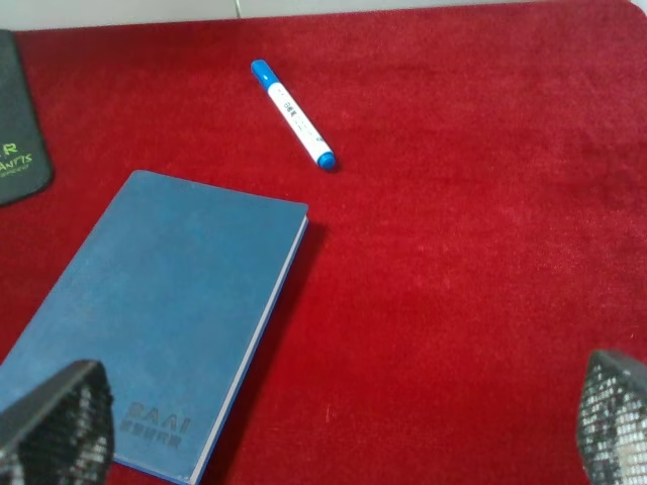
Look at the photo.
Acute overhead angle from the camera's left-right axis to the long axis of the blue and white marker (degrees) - 62°
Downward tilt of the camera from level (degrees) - 54°
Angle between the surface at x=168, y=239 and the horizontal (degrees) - 2°
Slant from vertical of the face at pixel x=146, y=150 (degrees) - 90°
